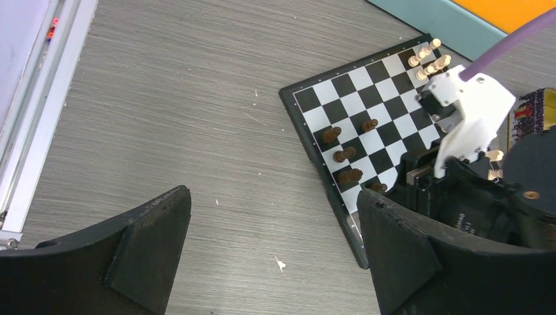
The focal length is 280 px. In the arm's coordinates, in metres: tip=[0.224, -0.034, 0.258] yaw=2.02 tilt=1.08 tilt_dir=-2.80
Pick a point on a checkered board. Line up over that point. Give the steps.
Checkered board: pixel (367, 90)
Where the gripper would land: (241, 206)
Offset right in the image: about 0.185 m
Offset up in the image: about 0.175 m
Image right, in the arm's axes = (cos(yaw), sin(yaw)) = (cos(2.02), sin(2.02)) = (-0.434, 0.901)
Image up, in the arm's axes = (-sin(yaw), cos(yaw)) = (-0.901, -0.434)
Move = offset right * image right + offset up * image up = 0.185 * (-0.434, 0.901) + 0.175 * (-0.901, -0.434) = (-0.238, 0.091) m
Target = tip + move = (0.224, -0.034) + (-0.238, 0.091) = (-0.014, 0.057) m
Length of the move = sqrt((-0.238)^2 + 0.091^2) = 0.255 m
Lined up to begin with (within 0.02 m)? 0.255 >= 0.02, so no
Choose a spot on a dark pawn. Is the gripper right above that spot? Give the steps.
Dark pawn: pixel (344, 154)
Where the gripper would land: (241, 206)
Offset right in the image: about 0.130 m
Offset up in the image: about 0.067 m
Image right, in the arm's axes = (cos(yaw), sin(yaw)) = (cos(2.02), sin(2.02)) = (-0.434, 0.901)
Image up, in the arm's axes = (-sin(yaw), cos(yaw)) = (-0.901, -0.434)
Move = offset right * image right + offset up * image up = 0.130 * (-0.434, 0.901) + 0.067 * (-0.901, -0.434) = (-0.117, 0.088) m
Target = tip + move = (0.224, -0.034) + (-0.117, 0.088) = (0.107, 0.054) m
Length of the move = sqrt((-0.117)^2 + 0.088^2) = 0.146 m
Lined up (within 0.02 m)? 0.146 >= 0.02, so no
